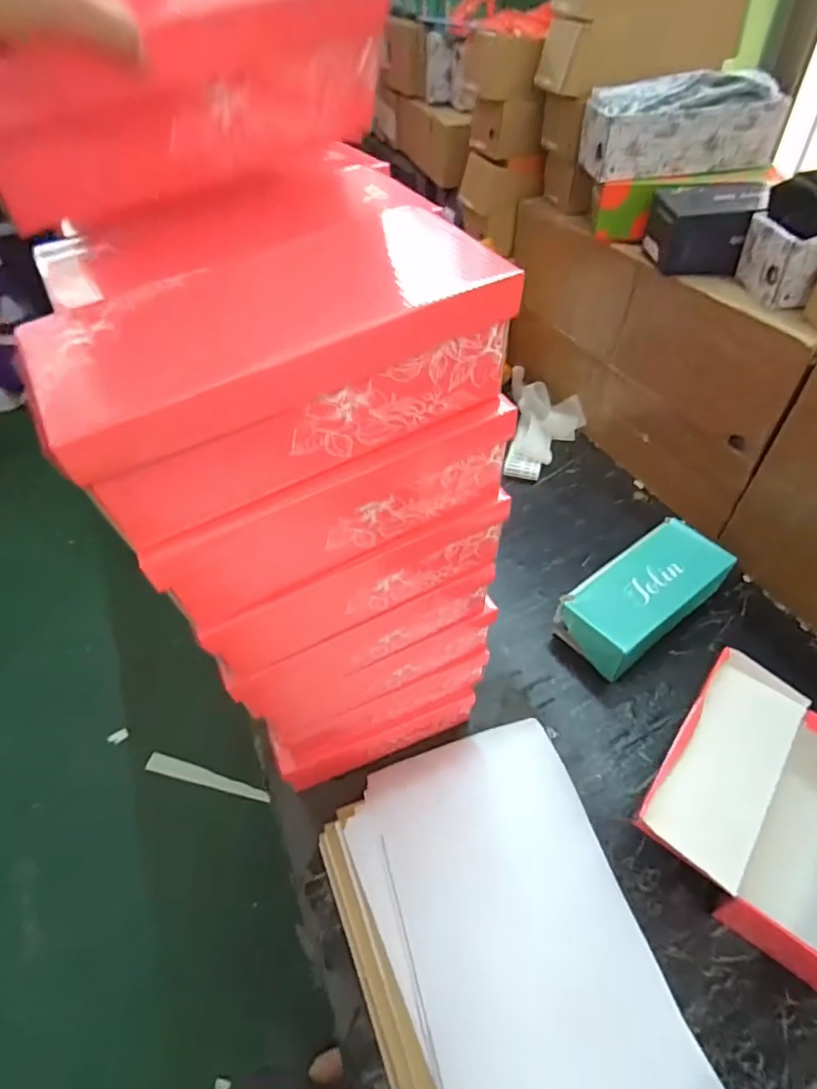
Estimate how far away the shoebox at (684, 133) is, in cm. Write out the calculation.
Opposite edges: (579, 136), (786, 116)
True span ≈ 35.5 cm
Span in pixels = √((786 − 579)² + (136 − 116)²) = 208 px
Focal length ≈ 550 px
Depth = focal length × true span ÷ span in pixels = 550 × 35.5 ÷ 208 = 93.9 cm
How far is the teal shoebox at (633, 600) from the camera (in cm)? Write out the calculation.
Opposite edges: (575, 652), (705, 537)
True span ≈ 29.3 cm
Span in pixels = √((705 − 575)² + (652 − 537)²) = 174 px
Depth = focal length × true span ÷ span in pixels = 550 × 29.3 ÷ 174 = 92.6 cm
